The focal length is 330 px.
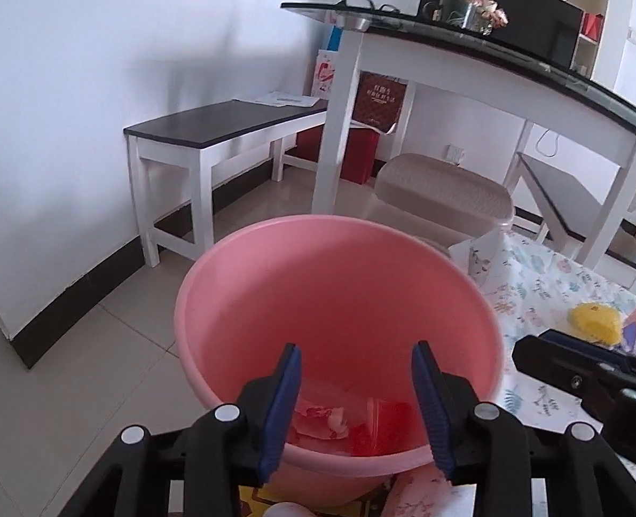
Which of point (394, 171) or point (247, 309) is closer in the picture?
point (247, 309)

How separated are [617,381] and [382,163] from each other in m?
1.757

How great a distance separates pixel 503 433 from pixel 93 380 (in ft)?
2.816

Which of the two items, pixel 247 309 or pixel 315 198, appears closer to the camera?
pixel 247 309

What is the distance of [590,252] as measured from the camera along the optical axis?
1.673ft

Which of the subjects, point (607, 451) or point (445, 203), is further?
point (445, 203)

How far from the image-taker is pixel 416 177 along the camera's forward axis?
0.590 meters

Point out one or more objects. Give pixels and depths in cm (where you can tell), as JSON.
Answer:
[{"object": "dark-topped white bench", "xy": [217, 131], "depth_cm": 74.9}, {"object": "yellow foam net", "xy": [594, 323]}, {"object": "pink plastic basin", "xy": [266, 291], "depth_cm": 29.5}, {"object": "white glass-topped desk", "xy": [468, 61]}]

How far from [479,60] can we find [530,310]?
0.433 m

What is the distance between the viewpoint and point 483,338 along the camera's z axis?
0.695ft

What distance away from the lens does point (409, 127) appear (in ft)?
5.427

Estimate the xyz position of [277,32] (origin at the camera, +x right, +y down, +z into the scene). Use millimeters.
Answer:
(-205, -963, 1168)

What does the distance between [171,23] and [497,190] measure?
3.205 ft

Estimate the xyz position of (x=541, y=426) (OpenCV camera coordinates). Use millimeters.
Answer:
(159, 124, 176)

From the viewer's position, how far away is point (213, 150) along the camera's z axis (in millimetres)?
710

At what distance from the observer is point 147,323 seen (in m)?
0.799

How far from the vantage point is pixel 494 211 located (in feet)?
1.696

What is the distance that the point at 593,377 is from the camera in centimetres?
8.6
